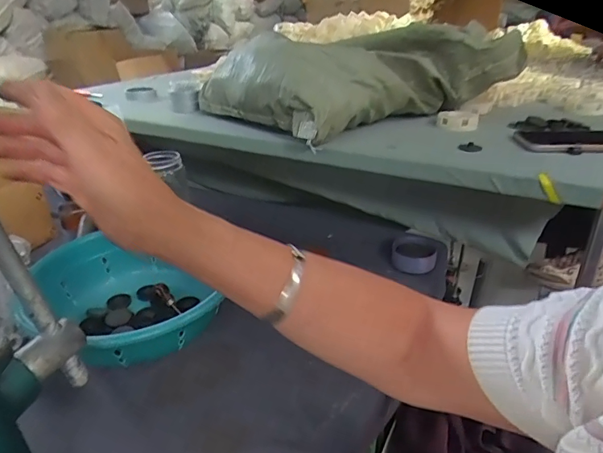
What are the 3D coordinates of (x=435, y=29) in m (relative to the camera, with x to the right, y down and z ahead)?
(0.220, -0.324, 0.727)

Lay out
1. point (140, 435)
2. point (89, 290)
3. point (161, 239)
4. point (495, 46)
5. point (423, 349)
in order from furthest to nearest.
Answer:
point (495, 46) > point (89, 290) > point (140, 435) > point (423, 349) > point (161, 239)

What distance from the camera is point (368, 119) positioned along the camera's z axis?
2.410 feet

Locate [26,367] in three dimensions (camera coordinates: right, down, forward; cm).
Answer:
(-17.6, 9.0, 28.3)

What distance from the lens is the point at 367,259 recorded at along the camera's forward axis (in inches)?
33.03

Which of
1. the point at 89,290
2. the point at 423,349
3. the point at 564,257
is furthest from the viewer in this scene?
the point at 564,257

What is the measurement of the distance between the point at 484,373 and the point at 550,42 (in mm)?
1682

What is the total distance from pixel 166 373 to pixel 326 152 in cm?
35.9

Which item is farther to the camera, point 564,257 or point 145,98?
point 564,257

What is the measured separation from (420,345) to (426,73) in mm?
591

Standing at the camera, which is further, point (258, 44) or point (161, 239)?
point (258, 44)

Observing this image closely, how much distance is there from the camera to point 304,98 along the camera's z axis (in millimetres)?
691

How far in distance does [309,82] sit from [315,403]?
1.477 feet

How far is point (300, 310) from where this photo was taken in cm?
32.6

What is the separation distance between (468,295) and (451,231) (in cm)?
44.1

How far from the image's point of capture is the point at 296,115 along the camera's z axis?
624mm

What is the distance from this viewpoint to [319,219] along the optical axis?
102.4cm

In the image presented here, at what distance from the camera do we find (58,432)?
1.461ft

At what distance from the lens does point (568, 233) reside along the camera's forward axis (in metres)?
1.25

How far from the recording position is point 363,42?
812 millimetres

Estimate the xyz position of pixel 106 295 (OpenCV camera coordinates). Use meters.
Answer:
(-0.279, 0.098, 0.634)

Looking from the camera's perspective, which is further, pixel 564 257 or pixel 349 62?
pixel 564 257

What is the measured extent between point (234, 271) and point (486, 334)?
0.563 ft
